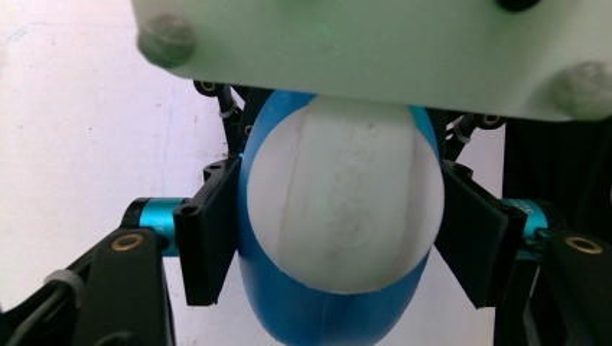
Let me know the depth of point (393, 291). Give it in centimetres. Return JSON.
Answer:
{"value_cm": 8.5}
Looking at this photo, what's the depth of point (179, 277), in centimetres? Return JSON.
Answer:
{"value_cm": 27.9}
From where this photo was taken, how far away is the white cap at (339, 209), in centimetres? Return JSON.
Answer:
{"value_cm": 6.6}
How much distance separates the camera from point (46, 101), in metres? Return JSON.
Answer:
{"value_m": 0.299}
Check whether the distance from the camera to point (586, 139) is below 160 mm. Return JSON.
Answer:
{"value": false}
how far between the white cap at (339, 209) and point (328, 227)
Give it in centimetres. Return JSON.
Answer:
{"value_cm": 0.4}
